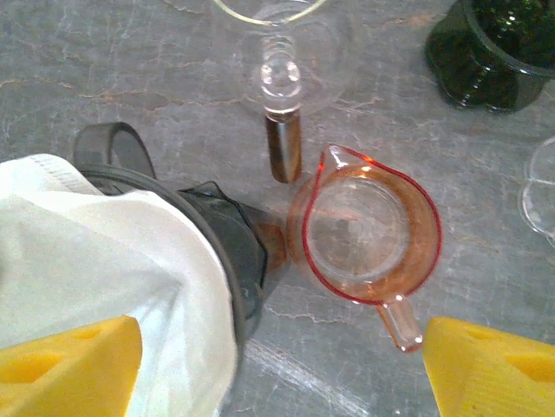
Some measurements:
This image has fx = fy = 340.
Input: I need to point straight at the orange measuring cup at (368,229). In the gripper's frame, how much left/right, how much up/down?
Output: 0.069 m right, 0.062 m down
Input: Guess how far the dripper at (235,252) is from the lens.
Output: 0.174 m
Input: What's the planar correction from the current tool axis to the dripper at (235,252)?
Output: 0.024 m left, 0.025 m down
